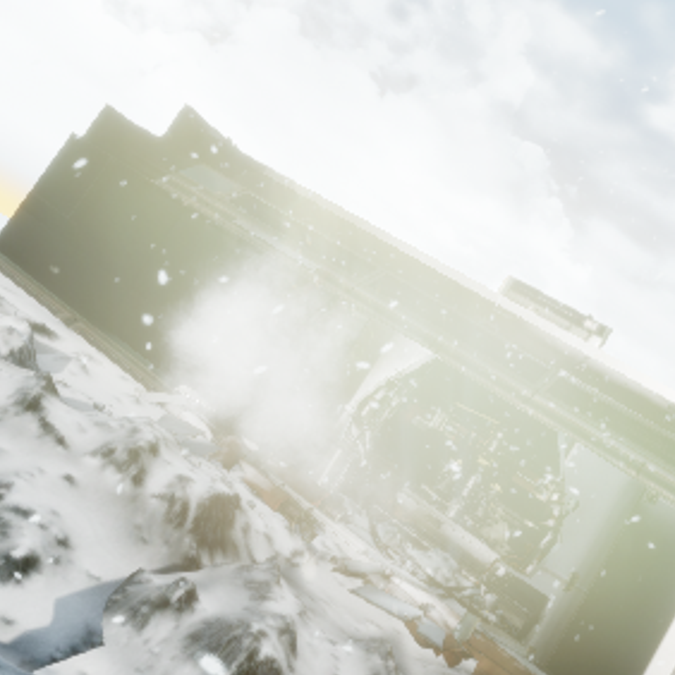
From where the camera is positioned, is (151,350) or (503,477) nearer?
(151,350)

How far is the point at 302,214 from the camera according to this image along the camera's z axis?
1617 centimetres

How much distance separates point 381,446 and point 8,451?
45.0ft

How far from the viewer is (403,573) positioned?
1029cm

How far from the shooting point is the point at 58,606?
6963mm

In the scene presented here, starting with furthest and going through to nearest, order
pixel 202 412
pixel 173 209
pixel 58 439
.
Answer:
pixel 173 209 > pixel 202 412 > pixel 58 439

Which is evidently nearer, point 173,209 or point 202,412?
point 202,412

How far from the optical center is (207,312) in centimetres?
1364

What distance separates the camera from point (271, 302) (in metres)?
13.2

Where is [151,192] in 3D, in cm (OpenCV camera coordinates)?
(-349, -282, 1482)

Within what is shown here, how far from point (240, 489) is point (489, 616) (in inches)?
160

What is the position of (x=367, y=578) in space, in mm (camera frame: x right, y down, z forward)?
(414, 2931, 9834)

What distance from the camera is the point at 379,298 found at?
13086mm

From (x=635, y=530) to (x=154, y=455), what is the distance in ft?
20.6

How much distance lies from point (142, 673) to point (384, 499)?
36.1 feet

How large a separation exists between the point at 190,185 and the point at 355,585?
28.4ft

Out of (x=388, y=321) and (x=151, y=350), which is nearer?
(x=388, y=321)

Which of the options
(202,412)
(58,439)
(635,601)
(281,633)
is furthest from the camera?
(202,412)

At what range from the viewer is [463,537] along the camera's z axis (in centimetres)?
1739

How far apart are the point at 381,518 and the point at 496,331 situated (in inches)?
182

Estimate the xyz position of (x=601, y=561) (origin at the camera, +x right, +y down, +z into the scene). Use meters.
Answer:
(3.54, 2.94, 10.23)

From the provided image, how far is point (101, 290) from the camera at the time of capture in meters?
14.7

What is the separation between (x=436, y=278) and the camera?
49.1ft
